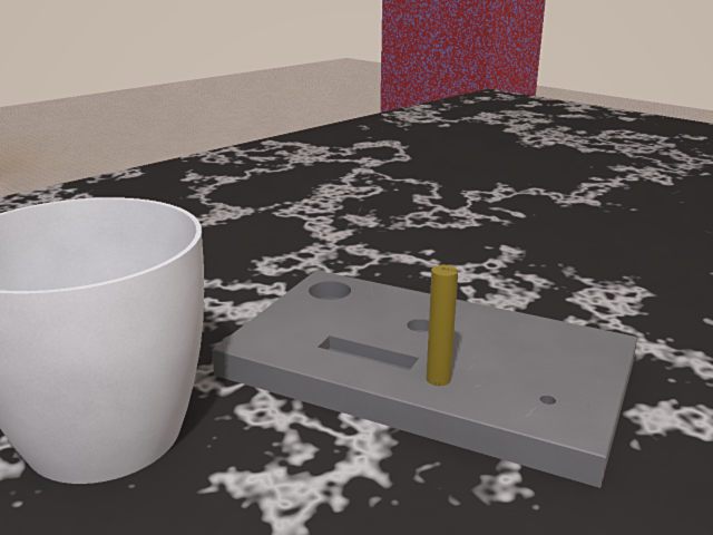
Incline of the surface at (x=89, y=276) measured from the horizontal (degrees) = 83
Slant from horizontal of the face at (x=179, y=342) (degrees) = 83
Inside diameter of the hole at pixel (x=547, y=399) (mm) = 6
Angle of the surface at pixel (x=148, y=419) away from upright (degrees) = 14
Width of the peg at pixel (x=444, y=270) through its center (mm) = 10
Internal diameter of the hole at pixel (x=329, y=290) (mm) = 22
